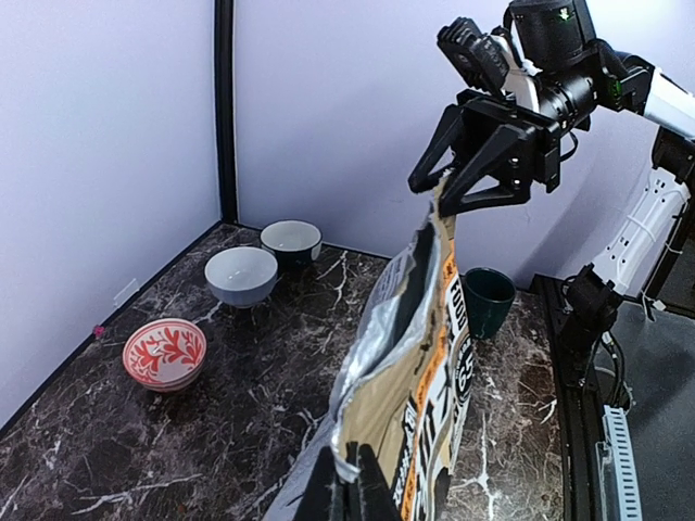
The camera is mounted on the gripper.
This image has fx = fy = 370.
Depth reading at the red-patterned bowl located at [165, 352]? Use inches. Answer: 18.7
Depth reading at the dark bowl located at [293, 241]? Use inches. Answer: 26.8
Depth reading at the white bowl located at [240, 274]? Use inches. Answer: 23.8
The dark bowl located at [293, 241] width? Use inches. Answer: 4.1
